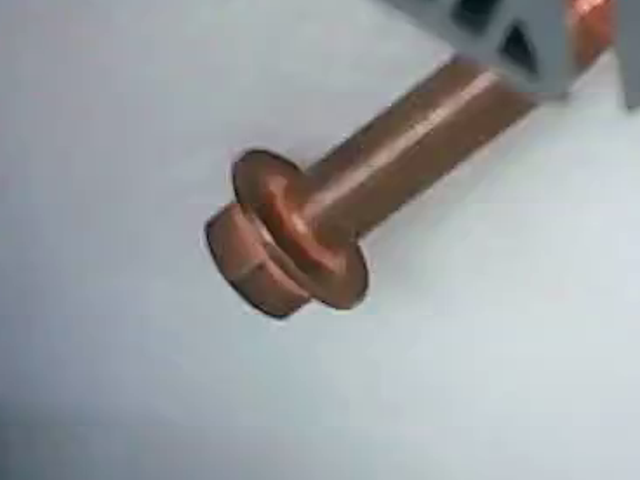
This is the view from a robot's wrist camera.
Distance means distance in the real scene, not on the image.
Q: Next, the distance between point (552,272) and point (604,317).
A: roughly 1.7 cm
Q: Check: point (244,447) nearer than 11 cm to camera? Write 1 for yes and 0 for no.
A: 0
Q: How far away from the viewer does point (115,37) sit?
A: roughly 23.0 cm
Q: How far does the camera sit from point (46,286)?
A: roughly 20.2 cm
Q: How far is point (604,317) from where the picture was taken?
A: roughly 19.8 cm
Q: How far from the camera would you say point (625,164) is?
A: roughly 22.0 cm
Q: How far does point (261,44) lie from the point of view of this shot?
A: roughly 22.7 cm
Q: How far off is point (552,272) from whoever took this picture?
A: roughly 20.5 cm
